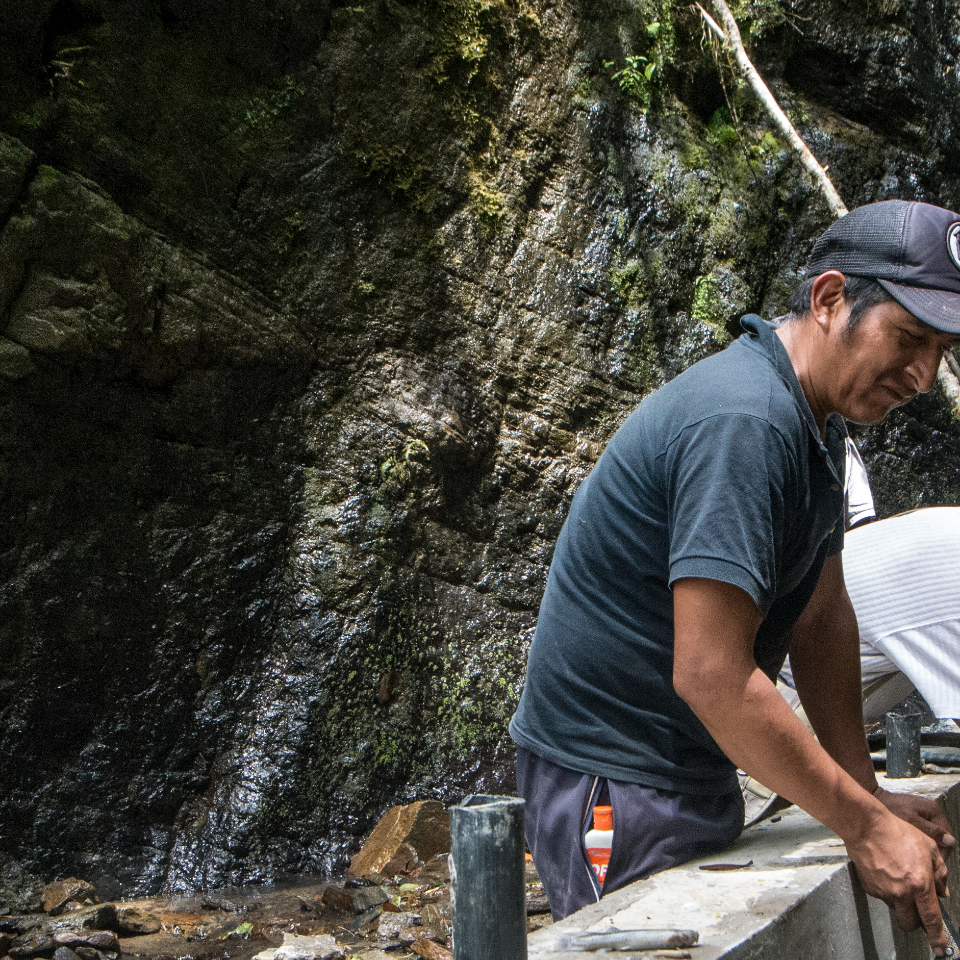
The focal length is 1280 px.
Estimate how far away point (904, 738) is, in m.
4.102
